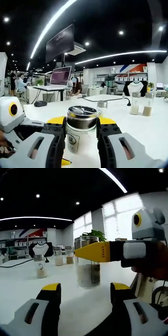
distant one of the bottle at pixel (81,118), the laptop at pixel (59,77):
the laptop
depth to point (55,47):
801 mm
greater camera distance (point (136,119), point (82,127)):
point (136,119)
